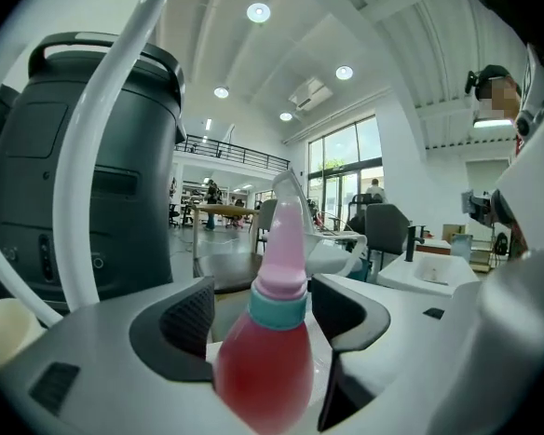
the spot at (162, 277) depth value:
1 ft
farther target (the spot at (373, 237), the spot at (347, 166)):
The spot at (347, 166)
range to the spot at (178, 155):
14 ft
viewer distance to the spot at (163, 239):
1 ft
depth at the spot at (349, 158):
15 ft
